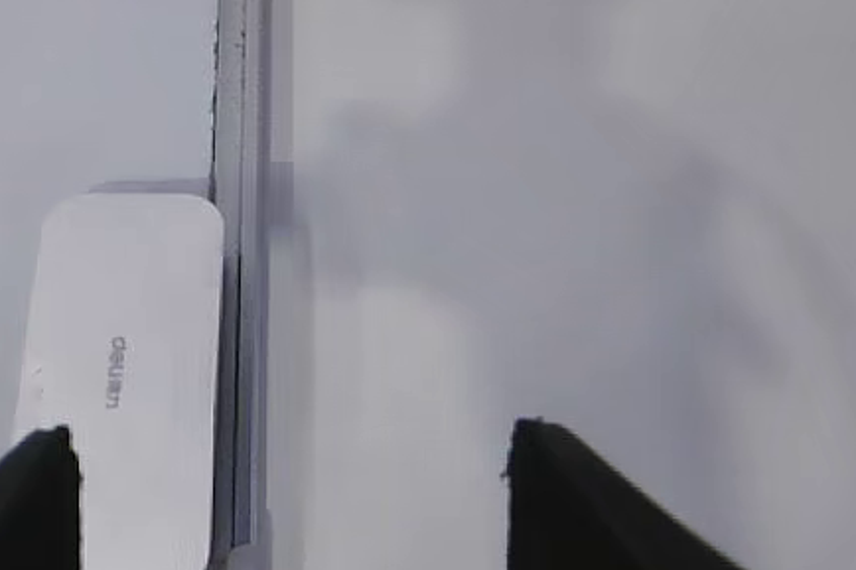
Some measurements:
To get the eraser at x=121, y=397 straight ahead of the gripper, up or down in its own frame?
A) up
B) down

B

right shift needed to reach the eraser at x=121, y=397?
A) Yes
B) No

B

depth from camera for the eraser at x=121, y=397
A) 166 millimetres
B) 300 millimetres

B

